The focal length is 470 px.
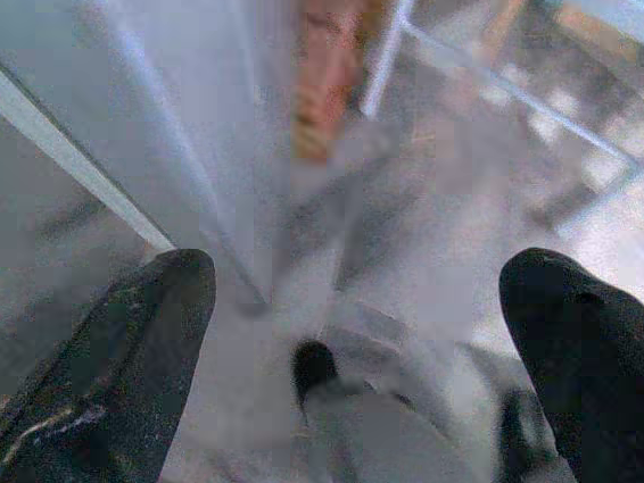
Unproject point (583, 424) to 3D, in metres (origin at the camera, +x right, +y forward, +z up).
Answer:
(0.042, 0.072, -0.029)

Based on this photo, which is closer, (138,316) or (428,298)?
(138,316)

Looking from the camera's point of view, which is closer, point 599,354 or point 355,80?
point 599,354

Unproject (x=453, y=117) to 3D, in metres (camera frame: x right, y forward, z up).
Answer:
(0.226, 0.795, 0.213)

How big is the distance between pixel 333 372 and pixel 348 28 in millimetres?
481

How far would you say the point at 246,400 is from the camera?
657 mm

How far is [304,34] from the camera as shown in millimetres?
624

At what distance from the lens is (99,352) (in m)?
0.064

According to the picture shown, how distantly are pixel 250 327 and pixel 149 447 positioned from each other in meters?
0.624

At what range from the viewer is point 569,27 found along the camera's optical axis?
85.9 centimetres

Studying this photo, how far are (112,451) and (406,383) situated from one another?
2.171 ft

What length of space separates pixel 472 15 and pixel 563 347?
0.916m

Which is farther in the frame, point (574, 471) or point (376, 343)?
point (376, 343)

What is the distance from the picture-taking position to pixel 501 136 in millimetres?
793

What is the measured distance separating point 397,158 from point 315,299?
0.885ft

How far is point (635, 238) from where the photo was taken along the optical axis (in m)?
0.762

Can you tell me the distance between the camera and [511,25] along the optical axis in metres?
0.853

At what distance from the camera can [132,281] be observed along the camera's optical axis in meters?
0.079

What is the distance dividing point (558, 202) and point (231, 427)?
0.630m

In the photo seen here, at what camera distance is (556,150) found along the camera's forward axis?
0.795 metres

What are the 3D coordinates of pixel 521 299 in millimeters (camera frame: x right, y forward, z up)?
(40, 93, -12)
